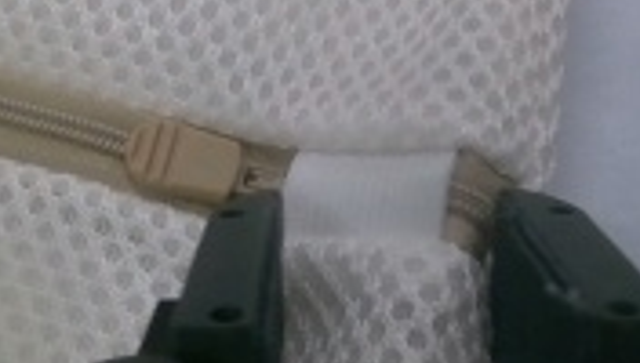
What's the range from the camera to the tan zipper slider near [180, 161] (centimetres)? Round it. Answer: ~11 cm
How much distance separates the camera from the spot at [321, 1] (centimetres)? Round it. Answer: ~13 cm
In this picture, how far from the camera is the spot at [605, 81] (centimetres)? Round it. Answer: ~14 cm
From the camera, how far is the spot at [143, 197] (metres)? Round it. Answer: ~0.11 m
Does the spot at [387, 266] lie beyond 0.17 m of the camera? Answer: Nope
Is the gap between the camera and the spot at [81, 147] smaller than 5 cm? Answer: Nope
